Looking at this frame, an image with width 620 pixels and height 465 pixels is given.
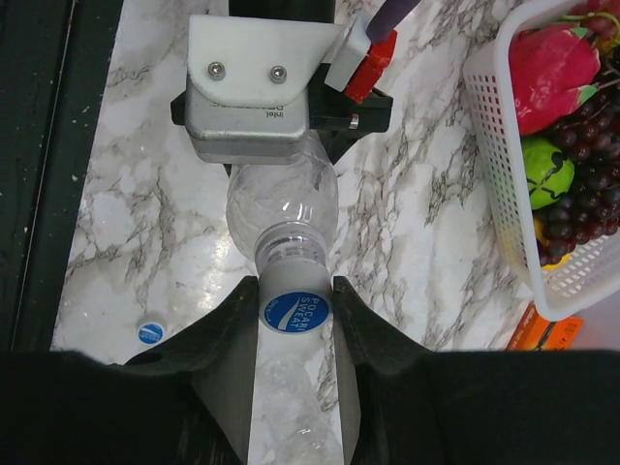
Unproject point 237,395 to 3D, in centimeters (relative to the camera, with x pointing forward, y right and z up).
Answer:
(8.9, -1.8, -3.8)

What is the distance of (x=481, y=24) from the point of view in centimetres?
42.1

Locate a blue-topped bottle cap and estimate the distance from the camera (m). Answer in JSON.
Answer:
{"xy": [295, 310], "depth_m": 0.143}

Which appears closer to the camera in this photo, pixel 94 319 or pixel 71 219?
pixel 71 219

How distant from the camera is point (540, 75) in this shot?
36.1 centimetres

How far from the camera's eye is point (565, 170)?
0.405 m

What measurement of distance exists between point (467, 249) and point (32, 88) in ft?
1.671

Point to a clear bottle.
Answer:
(282,201)

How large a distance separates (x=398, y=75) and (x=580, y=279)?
1.118ft

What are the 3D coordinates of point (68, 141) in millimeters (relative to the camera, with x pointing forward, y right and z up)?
(349, -226, 86)

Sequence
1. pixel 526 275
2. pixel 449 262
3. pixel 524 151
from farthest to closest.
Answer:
pixel 449 262 → pixel 526 275 → pixel 524 151

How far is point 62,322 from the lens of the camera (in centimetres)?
38.9

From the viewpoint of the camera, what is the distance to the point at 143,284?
40.1 cm

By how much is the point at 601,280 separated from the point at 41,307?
0.639 meters

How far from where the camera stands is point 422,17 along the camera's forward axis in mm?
400

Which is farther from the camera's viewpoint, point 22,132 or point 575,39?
point 575,39

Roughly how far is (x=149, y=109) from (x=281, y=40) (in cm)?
27.1

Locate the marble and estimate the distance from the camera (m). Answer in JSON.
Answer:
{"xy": [107, 262], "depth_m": 0.383}

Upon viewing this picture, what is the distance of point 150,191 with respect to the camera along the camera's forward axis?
37.5 centimetres

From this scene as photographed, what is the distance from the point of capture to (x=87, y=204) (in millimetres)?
363
